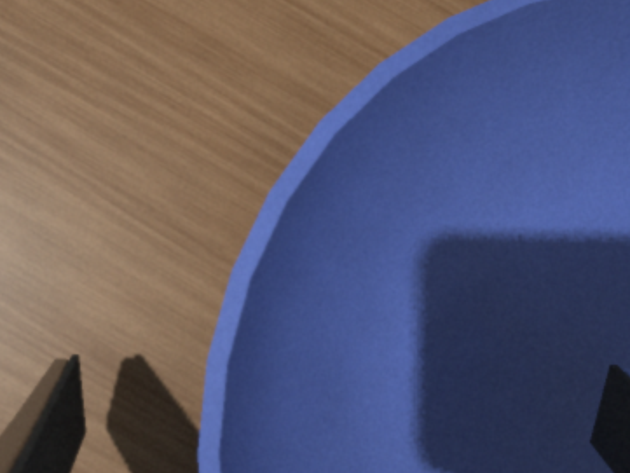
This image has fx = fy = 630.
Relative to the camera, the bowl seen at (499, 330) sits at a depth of five inches.
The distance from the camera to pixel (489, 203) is five inches.
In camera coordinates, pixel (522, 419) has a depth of five inches.
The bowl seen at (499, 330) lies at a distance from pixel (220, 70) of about three inches.
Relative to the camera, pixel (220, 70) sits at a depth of five inches.
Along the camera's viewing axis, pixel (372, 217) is four inches out.
